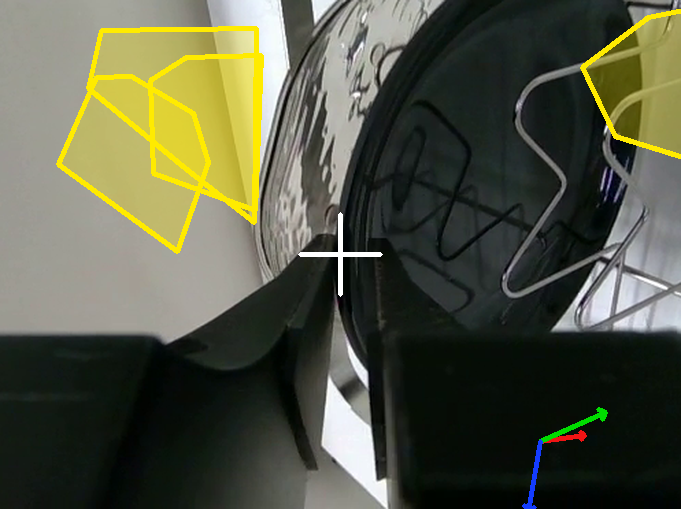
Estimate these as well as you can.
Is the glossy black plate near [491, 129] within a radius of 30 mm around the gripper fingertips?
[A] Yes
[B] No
[B]
